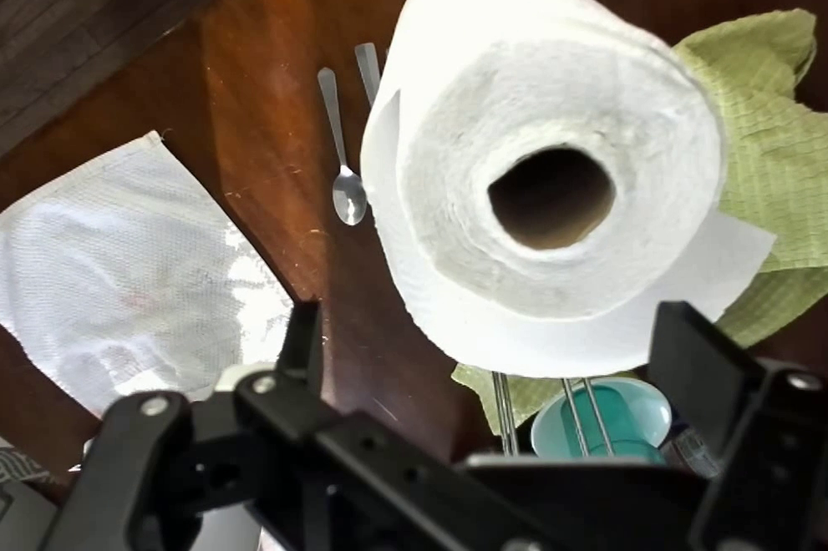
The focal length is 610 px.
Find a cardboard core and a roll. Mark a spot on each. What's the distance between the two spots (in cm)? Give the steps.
Cardboard core: pixel (554, 193), depth ~ 24.0 cm
Roll: pixel (546, 140), depth ~ 21.3 cm
Gap across the image ~ 1.9 cm
Depth gap = 24.0 - 21.3 = 2.7 cm
Total distance = sqrt(gap across the image**2 + depth gap**2) = sqrt(1.9**2 + 2.7**2) = 3.3 cm
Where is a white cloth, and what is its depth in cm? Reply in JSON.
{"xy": [115, 270], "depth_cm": 58.5}
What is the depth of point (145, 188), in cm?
53.9
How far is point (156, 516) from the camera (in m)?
0.087
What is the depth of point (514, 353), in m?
0.294
